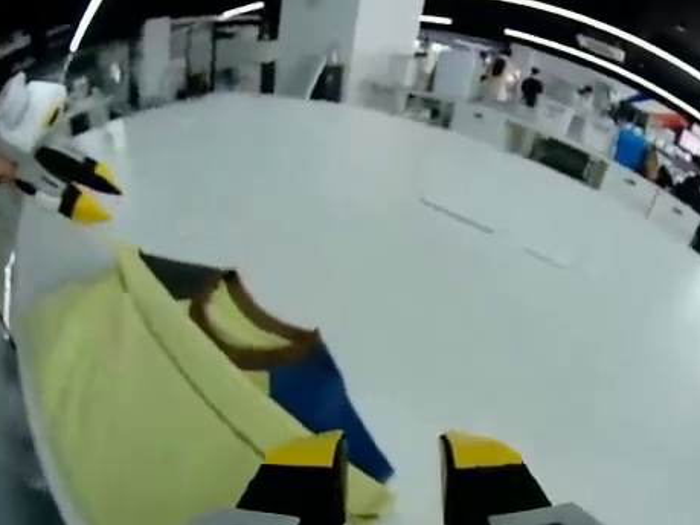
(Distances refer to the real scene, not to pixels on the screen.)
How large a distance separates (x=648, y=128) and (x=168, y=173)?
20.331 ft

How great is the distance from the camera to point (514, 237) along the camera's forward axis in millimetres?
431

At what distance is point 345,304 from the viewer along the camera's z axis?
0.963 feet

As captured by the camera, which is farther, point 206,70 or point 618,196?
point 206,70

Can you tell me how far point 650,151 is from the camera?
1375 mm

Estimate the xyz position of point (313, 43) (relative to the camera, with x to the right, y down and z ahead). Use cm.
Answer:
(-41.8, -208.4, 256.3)

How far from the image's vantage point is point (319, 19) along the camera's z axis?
239.5 centimetres

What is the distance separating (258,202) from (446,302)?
0.30m

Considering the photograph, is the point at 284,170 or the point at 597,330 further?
the point at 284,170

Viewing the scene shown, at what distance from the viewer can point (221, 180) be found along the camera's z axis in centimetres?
51.7

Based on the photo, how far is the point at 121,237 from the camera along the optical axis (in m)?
0.37

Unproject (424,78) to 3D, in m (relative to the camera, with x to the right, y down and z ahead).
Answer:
(0.571, -1.571, 2.372)

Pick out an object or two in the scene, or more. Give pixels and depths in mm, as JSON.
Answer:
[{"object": "garment", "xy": [141, 386], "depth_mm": 198}]

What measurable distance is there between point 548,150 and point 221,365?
3.42 metres

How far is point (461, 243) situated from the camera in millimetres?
401

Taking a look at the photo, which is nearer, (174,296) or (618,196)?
(174,296)

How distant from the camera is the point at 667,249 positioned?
0.51m

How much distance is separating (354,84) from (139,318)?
9.427 ft
